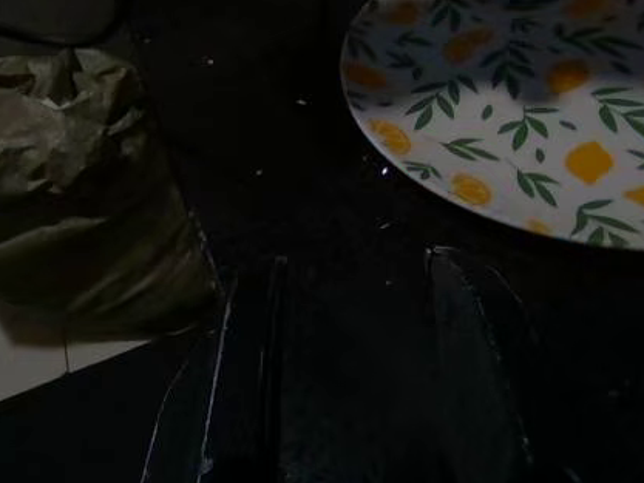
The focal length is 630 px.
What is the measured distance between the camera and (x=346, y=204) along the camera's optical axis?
206mm

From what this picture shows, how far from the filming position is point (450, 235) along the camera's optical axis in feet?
0.632

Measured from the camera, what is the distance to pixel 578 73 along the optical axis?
228mm

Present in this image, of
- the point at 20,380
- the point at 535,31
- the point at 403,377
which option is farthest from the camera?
the point at 20,380

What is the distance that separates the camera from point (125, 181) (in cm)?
85.8

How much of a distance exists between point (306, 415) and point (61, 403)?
903mm

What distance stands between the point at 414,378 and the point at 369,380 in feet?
0.037

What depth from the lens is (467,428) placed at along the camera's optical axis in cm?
8.6

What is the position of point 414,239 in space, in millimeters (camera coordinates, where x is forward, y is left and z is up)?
(193, -28, 1)

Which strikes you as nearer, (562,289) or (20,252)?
(562,289)

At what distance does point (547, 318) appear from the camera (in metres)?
0.169

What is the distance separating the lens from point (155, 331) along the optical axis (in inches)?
39.36

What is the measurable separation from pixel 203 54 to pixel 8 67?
2.302 ft

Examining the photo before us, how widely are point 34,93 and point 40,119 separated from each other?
0.181ft

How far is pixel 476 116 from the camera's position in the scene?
0.221 metres

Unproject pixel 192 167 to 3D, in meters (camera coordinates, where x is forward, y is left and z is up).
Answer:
(0.228, 0.048, 0.028)

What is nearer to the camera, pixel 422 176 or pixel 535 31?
pixel 422 176

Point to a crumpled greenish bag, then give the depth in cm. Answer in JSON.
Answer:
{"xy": [50, 192], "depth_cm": 79.8}
